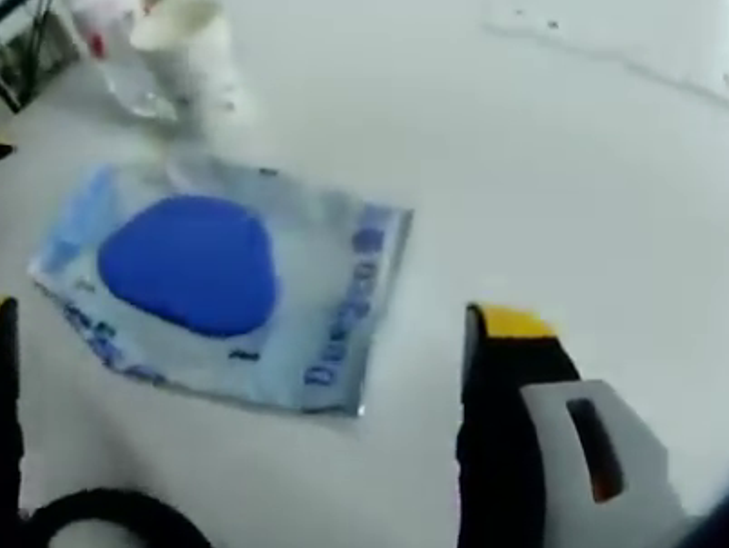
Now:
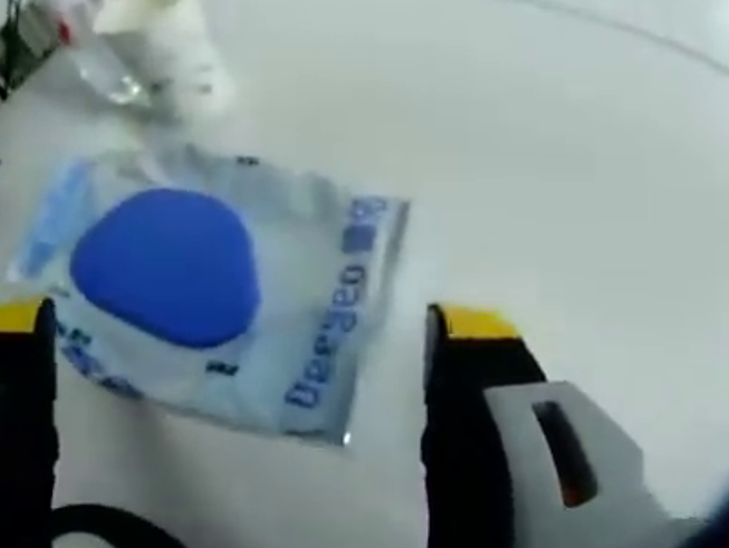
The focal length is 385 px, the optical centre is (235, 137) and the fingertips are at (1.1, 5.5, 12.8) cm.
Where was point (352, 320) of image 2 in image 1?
[364, 310]
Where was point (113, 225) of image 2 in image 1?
[138, 228]
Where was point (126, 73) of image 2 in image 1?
[154, 89]
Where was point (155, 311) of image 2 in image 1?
[179, 305]
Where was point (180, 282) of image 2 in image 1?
[205, 278]
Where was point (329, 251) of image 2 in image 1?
[342, 251]
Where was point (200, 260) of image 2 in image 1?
[222, 260]
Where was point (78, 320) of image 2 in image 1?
[104, 313]
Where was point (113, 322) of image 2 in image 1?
[139, 315]
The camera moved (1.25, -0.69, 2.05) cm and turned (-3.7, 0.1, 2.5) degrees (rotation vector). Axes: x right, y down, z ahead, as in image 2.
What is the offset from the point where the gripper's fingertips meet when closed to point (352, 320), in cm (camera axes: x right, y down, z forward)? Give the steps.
Same point in image 1: (364, 310)
Lens distortion: noticeable, but triangulation still works here
Corrected for the turn = (364, 310) rotated by (3.7, -0.1, -2.5) degrees = (367, 275)
Shift in y = 275 - 320 = -45 px
Pixels from centre = 275 - 137 = 138 px
Depth = (focal length * move down - pixels from centre * move ahead) / shift = (385 * (-0.69) - 138 * 2.05) / (-45) = (-265.65 - 282.9) / (-45) = -548.55 / (-45) = 12.2 cm
Right of the camera: about 4.2 cm
Down from the camera: about 6.5 cm
From the fingertips = (right, down, depth) - fingertips = (4.2, 6.5, 12.2) - (1.1, 5.5, 12.8) = (3.1, 1.0, -0.6) cm
Between the fingers? maybe
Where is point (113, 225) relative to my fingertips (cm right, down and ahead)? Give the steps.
Same point in image 1: (138, 228)
Lens distortion: too large to triangulate
Estimated depth: about 19.8 cm
Right of the camera: about -6.7 cm
Down from the camera: about 4.8 cm
From the fingertips = (right, down, depth) - fingertips = (-6.7, 4.8, 19.8) - (1.1, 5.5, 12.8) = (-7.8, -0.7, 7.0) cm
Between the fingers? no
